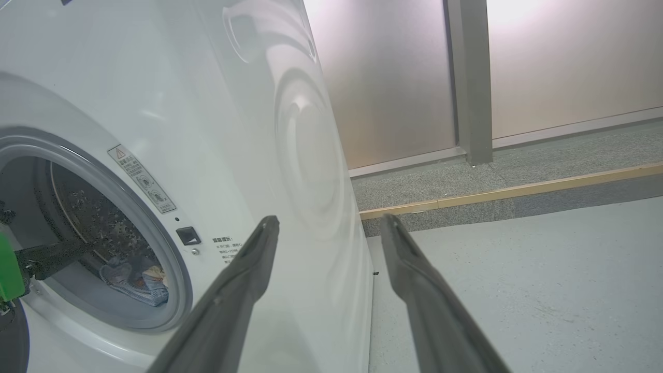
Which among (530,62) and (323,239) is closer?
(323,239)

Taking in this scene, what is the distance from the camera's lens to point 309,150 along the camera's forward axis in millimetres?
410

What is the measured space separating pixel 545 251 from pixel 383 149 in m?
0.673

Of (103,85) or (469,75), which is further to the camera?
(469,75)

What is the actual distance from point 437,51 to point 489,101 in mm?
270

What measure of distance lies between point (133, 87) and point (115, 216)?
0.378 meters

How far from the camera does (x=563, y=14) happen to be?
0.855 metres

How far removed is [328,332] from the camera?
366 millimetres

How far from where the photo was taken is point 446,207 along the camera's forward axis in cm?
90.3

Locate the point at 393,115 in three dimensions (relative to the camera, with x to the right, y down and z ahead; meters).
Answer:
(0.269, -0.294, 1.077)

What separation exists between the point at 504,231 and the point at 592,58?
752 mm

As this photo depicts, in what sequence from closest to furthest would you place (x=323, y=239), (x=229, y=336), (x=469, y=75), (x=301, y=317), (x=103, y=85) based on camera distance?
(x=229, y=336) < (x=103, y=85) < (x=301, y=317) < (x=323, y=239) < (x=469, y=75)

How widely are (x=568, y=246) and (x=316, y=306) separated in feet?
2.542

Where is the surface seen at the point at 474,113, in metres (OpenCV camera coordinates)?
(0.548, -0.269, 0.956)

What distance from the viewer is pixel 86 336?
0.449 metres

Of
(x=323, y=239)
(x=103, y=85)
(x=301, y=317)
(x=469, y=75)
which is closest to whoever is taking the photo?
(x=103, y=85)

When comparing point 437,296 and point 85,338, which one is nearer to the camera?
point 437,296

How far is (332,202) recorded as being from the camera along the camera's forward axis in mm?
489

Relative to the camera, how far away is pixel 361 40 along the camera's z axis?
972mm

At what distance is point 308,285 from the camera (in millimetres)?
330

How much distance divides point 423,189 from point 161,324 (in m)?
0.891

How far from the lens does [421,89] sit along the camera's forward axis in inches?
40.24

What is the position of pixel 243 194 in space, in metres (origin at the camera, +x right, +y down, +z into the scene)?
(-0.079, 0.008, 0.234)
